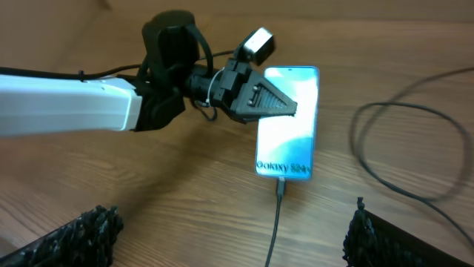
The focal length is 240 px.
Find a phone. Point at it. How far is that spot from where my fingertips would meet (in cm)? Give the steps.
Where the fingertips would meet: at (234, 220), depth ~ 9.5 cm
Phone: at (286, 132), depth ~ 32.0 cm
Forward = object depth - fingertip depth = 32.0 - 9.5 = 22.5 cm
Right of the fingertips ~ 7.0 cm
Down from the fingertips ~ -3.5 cm
Distance = sqrt(forward**2 + right**2 + down**2) = sqrt(22.5**2 + 7.0**2 + (-3.5)**2) = 23.8 cm
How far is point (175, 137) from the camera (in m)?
0.573
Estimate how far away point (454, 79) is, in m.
0.474
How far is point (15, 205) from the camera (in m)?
0.594
